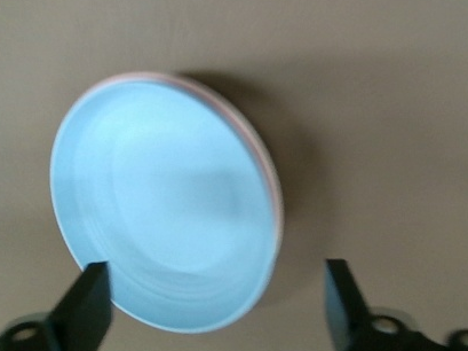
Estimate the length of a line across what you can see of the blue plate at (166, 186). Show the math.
Actual size ~ 18.4 cm
Edge pixels: (79, 100), (259, 298)
Size in the image = sqrt((259 - 79)**2 + (298 - 100)**2) = 268 px
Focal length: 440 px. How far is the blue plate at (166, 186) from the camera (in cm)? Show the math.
Distance from the camera = focal length * actual size / size in the image = 440 * 18.4 / 268 = 30.2 cm
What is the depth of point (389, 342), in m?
0.10
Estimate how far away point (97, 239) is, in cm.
35.0
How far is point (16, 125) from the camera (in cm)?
40.6
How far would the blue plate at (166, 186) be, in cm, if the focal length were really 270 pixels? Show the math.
Distance from the camera = focal length * actual size / size in the image = 270 * 18.4 / 268 = 18.5 cm
